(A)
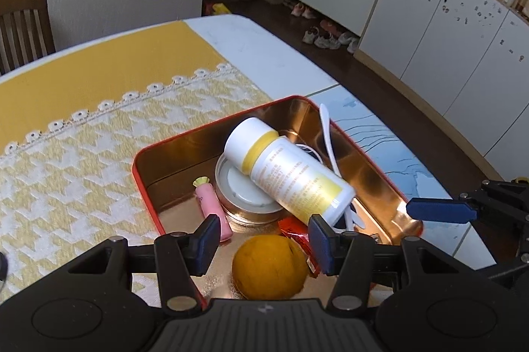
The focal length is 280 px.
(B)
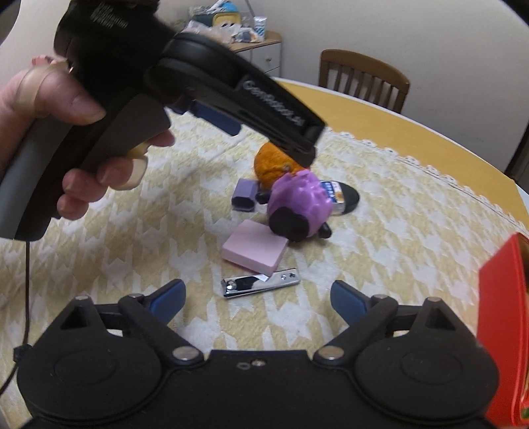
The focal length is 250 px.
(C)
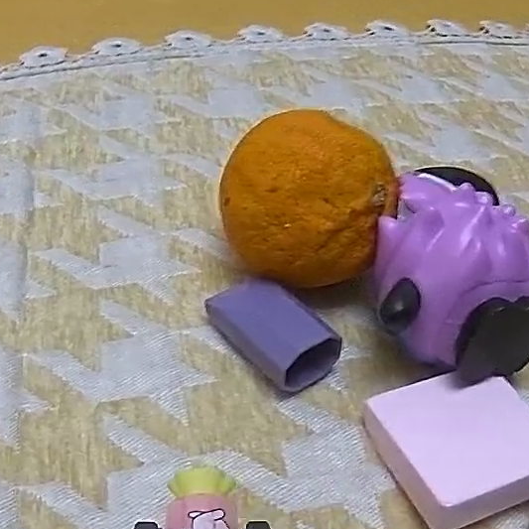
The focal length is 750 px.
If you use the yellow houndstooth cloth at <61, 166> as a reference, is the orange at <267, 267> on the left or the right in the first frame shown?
right
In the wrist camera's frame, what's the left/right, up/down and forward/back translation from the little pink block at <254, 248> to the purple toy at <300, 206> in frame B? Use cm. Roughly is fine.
right: 3, then up: 3, then back: 0
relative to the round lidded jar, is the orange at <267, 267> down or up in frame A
down
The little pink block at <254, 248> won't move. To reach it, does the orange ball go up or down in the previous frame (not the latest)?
down
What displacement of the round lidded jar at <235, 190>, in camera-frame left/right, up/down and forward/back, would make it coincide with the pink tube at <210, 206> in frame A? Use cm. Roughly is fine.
left: 2, then down: 1, then back: 1
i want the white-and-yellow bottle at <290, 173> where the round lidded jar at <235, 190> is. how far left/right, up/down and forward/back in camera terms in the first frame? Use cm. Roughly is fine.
left: 4, then down: 2, then forward: 3
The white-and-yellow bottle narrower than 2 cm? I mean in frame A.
no
